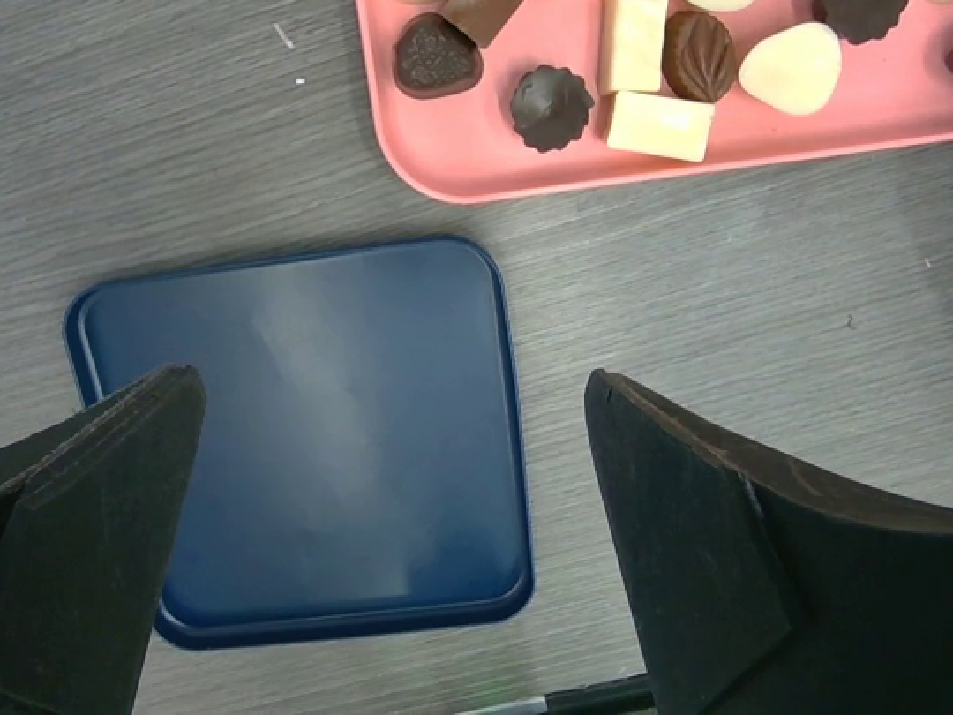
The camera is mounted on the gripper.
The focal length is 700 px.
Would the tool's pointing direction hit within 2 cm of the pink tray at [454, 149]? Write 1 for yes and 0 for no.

0

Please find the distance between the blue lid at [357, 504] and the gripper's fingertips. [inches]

7.4 in

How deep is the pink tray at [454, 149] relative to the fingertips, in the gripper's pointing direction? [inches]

5.3 in

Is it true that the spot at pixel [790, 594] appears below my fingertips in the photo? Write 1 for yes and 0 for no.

1

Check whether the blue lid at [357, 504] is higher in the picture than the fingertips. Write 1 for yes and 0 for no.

0

